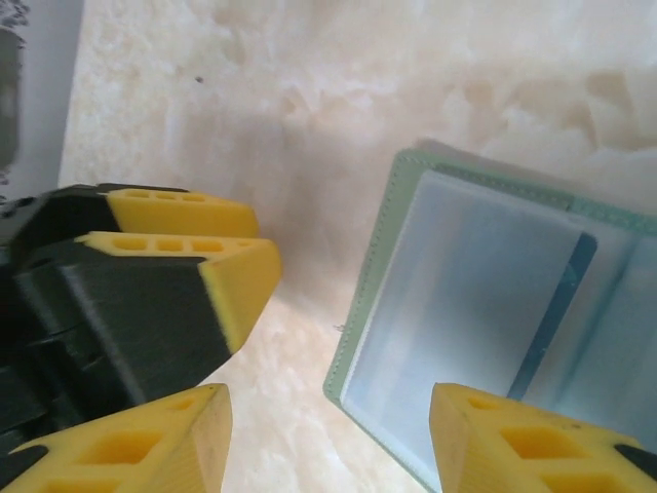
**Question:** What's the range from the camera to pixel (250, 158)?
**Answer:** Approximately 216 millimetres.

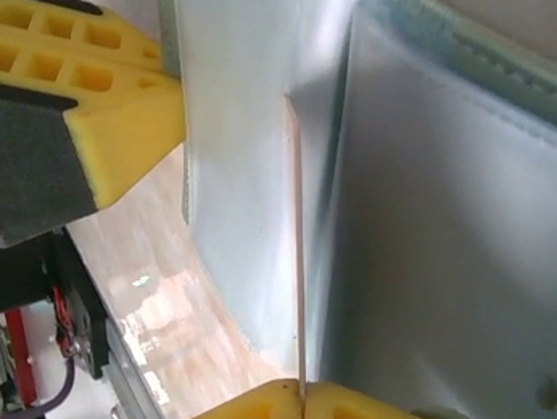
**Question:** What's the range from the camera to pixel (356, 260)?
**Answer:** Approximately 127 millimetres.

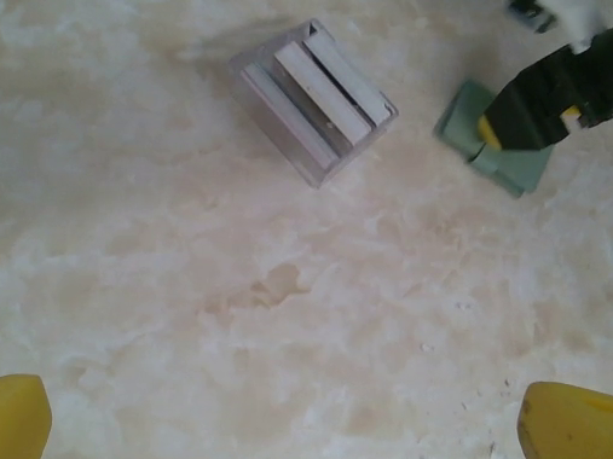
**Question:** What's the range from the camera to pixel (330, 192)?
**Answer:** Approximately 392 millimetres.

